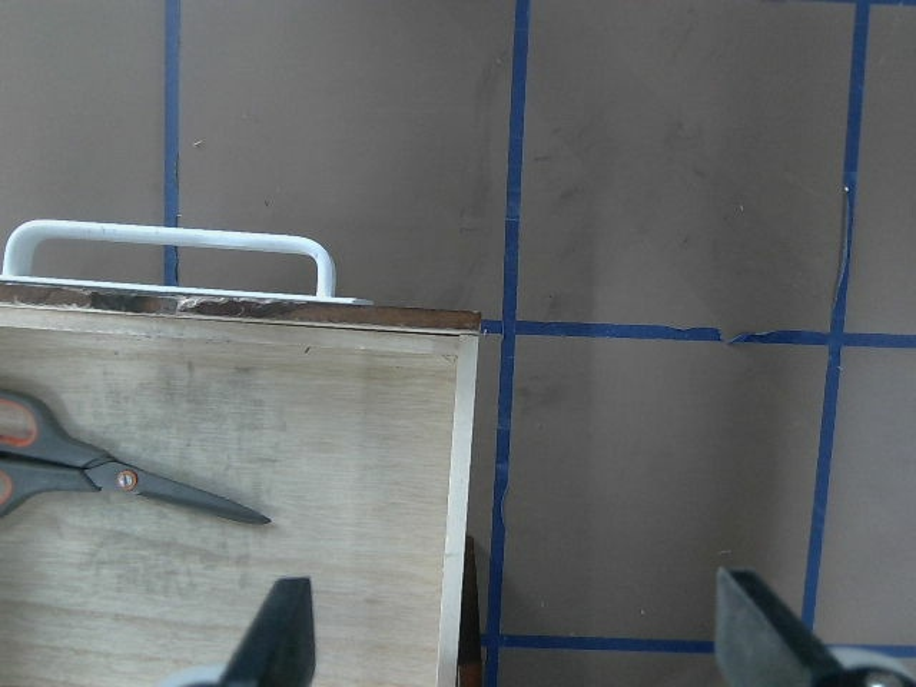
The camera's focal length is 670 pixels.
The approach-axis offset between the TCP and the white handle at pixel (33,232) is 0.180 metres.
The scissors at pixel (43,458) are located 0.309 metres from the end effector's fingertips.
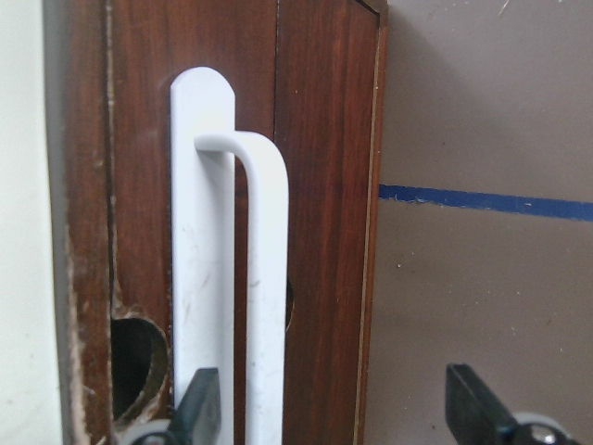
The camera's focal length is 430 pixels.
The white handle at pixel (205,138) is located 0.098 metres from the end effector's fingertips.
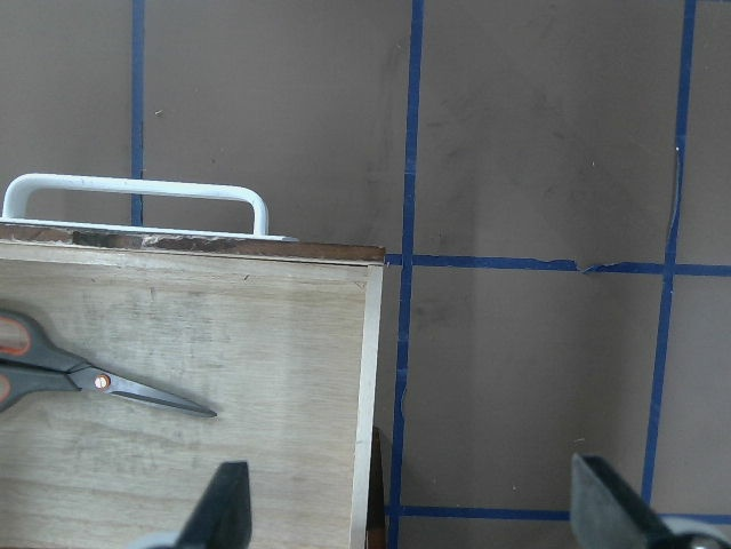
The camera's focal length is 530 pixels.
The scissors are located 0.309 metres from the end effector's fingertips.
